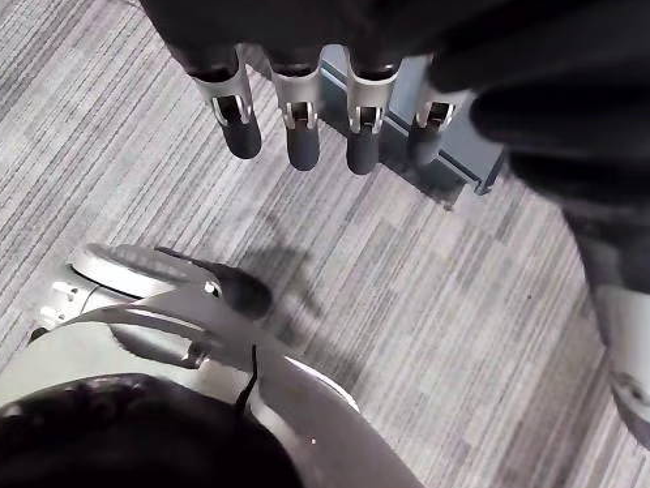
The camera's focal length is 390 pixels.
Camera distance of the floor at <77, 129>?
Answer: 53.3 centimeters
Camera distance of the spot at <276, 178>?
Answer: 57.2 centimeters
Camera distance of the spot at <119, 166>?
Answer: 53.7 centimeters
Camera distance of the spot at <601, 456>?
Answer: 65.2 centimeters
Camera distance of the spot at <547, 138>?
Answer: 6.6 centimeters
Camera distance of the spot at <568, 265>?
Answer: 64.7 centimeters
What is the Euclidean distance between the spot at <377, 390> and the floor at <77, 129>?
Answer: 53.7 centimeters
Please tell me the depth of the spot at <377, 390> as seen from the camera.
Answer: 57.6 centimeters
